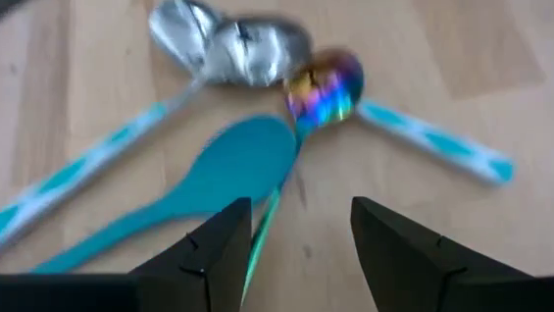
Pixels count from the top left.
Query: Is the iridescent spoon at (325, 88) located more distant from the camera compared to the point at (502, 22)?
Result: no
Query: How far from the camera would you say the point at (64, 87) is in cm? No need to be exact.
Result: 16 cm
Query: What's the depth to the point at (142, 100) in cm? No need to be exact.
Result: 16 cm
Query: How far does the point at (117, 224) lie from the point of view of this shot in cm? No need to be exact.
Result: 14 cm
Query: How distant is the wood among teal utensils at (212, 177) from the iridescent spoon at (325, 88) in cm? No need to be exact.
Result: 6 cm
